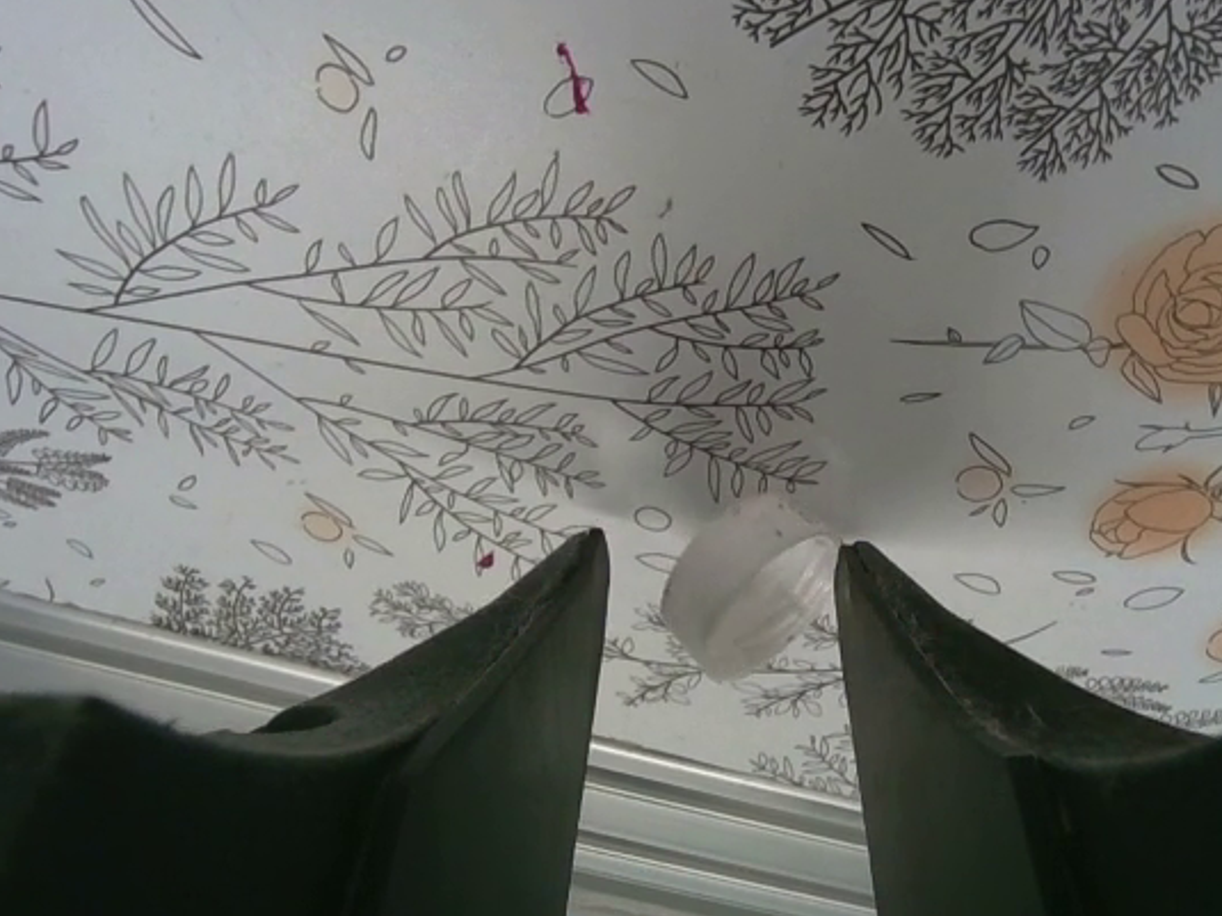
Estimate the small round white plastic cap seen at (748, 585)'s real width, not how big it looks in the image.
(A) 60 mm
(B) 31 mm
B
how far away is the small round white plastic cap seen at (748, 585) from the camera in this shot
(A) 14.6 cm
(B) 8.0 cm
A
